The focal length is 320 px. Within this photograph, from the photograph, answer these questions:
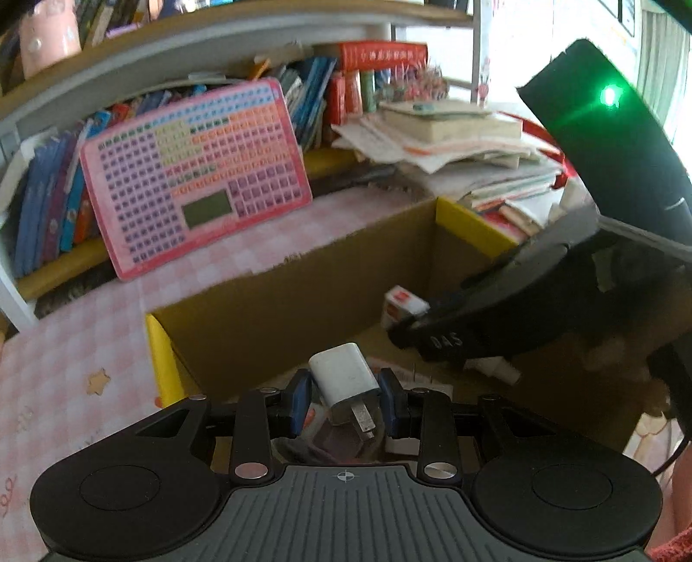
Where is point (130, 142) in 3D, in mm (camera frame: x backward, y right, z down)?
(-335, -301, -216)

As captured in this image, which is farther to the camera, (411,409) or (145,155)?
(145,155)

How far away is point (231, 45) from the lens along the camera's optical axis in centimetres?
45.3

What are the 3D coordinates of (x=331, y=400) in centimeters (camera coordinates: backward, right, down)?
(-12.9, -0.7, 4.2)

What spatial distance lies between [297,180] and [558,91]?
44.1 cm

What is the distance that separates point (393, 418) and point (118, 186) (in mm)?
454

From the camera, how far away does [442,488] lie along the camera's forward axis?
0.054 metres

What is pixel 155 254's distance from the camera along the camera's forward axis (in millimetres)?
394

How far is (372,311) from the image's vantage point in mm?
290

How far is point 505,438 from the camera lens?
0.224ft

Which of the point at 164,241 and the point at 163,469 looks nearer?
the point at 163,469

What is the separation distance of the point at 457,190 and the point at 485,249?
214 millimetres

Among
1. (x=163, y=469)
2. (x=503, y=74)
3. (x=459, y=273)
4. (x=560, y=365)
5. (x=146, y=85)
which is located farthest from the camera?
(x=503, y=74)

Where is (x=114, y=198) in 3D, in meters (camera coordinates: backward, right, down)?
(-0.345, -0.322, -0.138)

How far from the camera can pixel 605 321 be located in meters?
0.090

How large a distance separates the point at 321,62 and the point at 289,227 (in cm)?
31.8

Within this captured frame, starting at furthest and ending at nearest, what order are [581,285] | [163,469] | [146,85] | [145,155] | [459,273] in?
1. [146,85]
2. [145,155]
3. [459,273]
4. [581,285]
5. [163,469]

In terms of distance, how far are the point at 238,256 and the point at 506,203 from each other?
403mm

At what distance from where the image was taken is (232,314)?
20.6 centimetres

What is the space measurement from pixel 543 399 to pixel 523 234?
0.282m

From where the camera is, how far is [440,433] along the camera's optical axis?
0.247 feet

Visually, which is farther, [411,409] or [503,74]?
[503,74]

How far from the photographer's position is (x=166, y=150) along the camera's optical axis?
0.365 m
